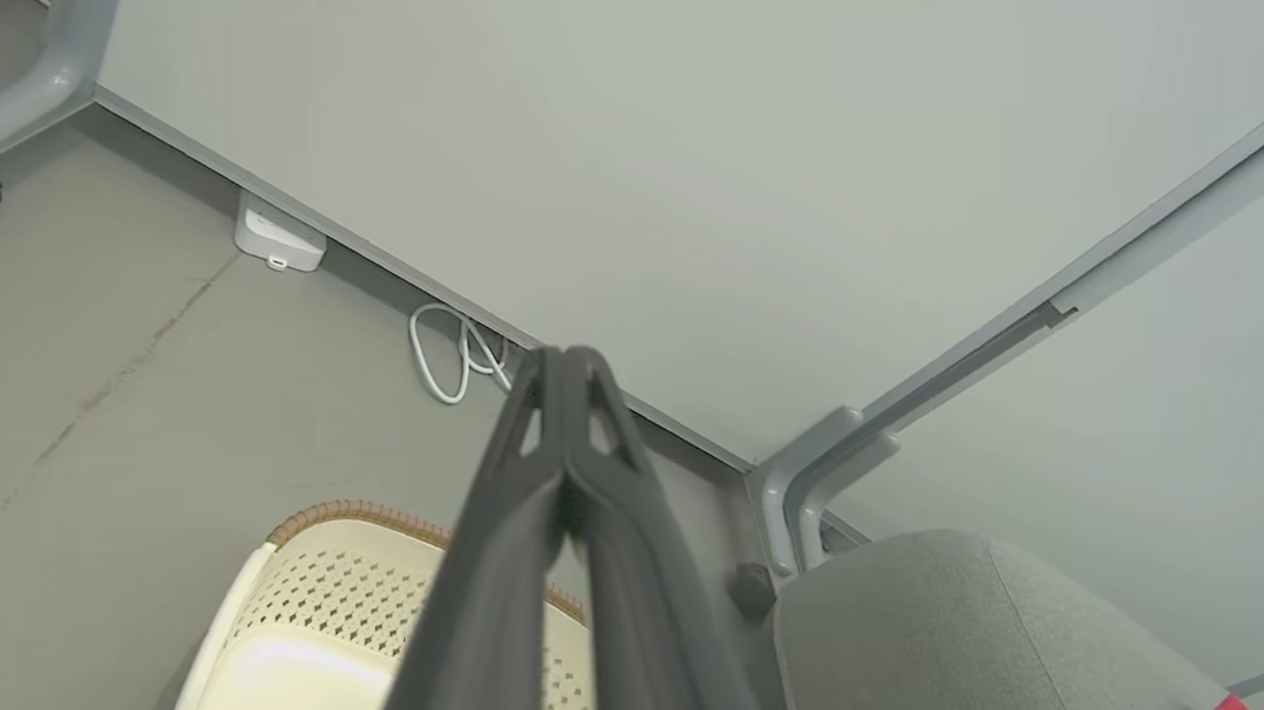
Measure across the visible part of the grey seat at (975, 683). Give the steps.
Actual span ≈ 41.7 cm
Opposite edges: (783, 683), (1215, 683)
Apparent span = 1215 - 783 = 432 px
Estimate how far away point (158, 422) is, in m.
0.56
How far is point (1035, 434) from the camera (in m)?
0.89
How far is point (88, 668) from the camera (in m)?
0.42
